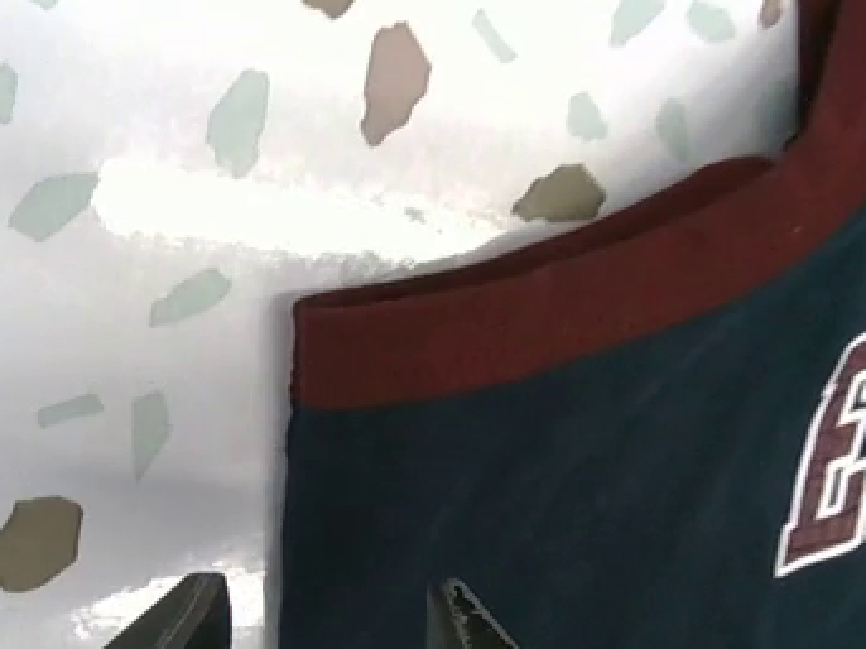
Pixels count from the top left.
The remaining forward travel before the fingers are even with the jersey is 61 mm.
Seen from the wrist camera, the jersey is offset from the fingertips by 101 mm to the right.
